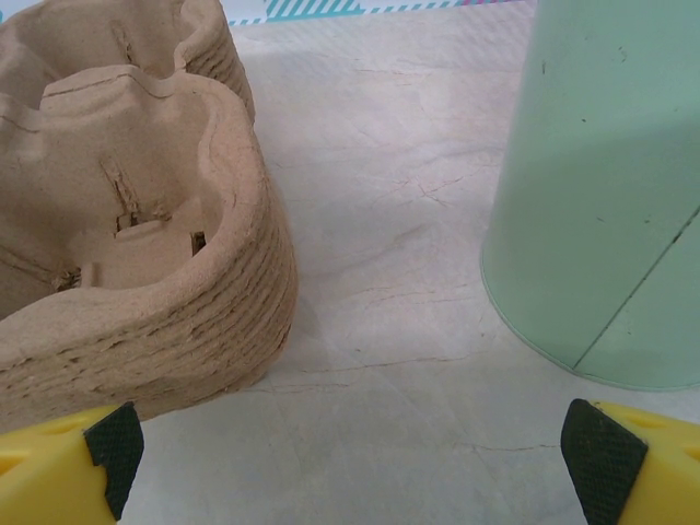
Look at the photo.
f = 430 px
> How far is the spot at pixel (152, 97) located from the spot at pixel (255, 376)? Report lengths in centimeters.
10.3
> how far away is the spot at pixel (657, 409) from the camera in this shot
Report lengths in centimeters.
14.8
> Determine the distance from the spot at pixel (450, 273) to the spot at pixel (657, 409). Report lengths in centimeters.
8.9
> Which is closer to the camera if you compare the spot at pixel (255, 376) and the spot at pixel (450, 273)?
spot at pixel (255, 376)
